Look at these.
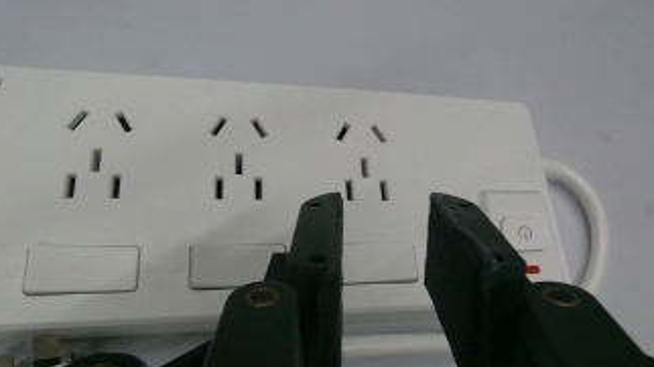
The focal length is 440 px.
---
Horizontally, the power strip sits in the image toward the left.
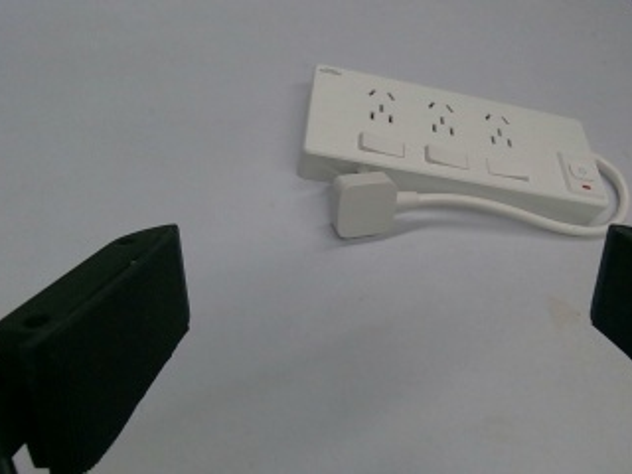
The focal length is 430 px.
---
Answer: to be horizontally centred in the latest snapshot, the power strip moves left.
